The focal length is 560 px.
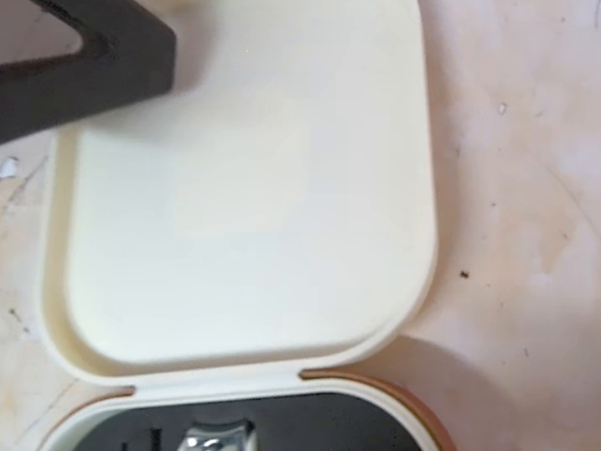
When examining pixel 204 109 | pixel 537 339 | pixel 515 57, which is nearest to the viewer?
pixel 537 339

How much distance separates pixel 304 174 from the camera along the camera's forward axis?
0.531ft

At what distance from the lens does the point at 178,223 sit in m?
0.17

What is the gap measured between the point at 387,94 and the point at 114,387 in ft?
0.35

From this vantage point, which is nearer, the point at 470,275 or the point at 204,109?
the point at 470,275

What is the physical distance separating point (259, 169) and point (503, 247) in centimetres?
7.1

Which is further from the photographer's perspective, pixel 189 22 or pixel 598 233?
pixel 189 22

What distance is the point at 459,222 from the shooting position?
14.4cm

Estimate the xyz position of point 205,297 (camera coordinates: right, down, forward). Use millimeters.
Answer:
(-25, 19, 162)

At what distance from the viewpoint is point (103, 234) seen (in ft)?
0.59

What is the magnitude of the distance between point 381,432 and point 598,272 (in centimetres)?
6.4

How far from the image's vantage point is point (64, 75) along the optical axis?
0.15 metres

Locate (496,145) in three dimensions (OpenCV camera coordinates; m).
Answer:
(0.052, -0.019, 0.146)

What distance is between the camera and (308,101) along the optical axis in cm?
16.8

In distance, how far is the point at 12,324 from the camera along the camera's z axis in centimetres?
18.7

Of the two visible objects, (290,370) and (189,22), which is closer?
(290,370)

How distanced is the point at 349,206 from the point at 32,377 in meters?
0.11

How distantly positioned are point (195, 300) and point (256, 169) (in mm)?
38

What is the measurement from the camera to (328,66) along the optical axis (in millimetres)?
169

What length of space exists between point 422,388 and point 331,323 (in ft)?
0.09

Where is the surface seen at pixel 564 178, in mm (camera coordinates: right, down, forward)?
(68, -11, 137)

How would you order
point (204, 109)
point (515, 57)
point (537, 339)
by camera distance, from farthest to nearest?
1. point (204, 109)
2. point (515, 57)
3. point (537, 339)

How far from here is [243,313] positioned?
15.7cm
